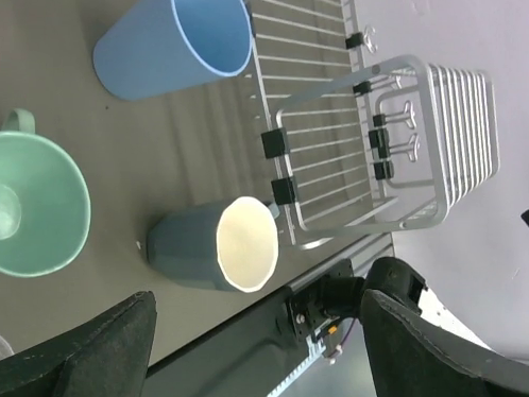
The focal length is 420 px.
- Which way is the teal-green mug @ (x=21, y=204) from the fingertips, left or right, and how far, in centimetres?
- left 18.2 centimetres
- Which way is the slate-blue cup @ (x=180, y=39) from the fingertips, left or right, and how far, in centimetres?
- left 5.6 centimetres
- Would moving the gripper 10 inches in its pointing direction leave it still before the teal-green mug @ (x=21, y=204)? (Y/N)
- N
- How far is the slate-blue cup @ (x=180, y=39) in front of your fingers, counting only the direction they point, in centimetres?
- 21.7 centimetres
